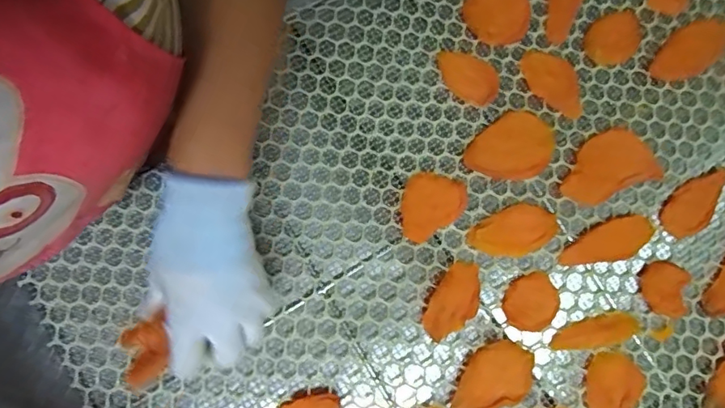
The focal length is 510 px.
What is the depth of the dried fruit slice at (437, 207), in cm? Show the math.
Edge pixels: (422, 172), (422, 242)
Physical size ≈ 7.0 cm
Size in pixels = 242 − 172 = 70 px
Depth = focal length × physical size / size in pixels = 510 × 7.0 / 70 = 51.0 cm
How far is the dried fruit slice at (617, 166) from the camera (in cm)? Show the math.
Edge pixels: (559, 191), (653, 152)
Physical size ≈ 10.3 cm
Size in pixels = √((653 − 559)² + (191 − 152)²) = 102 px
Depth = focal length × physical size / size in pixels = 510 × 10.3 / 102 = 51.5 cm
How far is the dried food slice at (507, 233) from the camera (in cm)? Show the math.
Edge pixels: (477, 250), (551, 213)
Physical size ≈ 8.2 cm
Size in pixels = √((551 − 477)² + (250 − 213)²) = 83 px
Depth = focal length × physical size / size in pixels = 510 × 8.2 / 83 = 50.4 cm
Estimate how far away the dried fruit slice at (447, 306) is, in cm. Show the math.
Edge pixels: (477, 265), (431, 338)
Physical size ≈ 8.3 cm
Size in pixels = √((477 − 431)² + (338 − 265)²) = 86 px
Depth = focal length × physical size / size in pixels = 510 × 8.3 / 86 = 49.2 cm
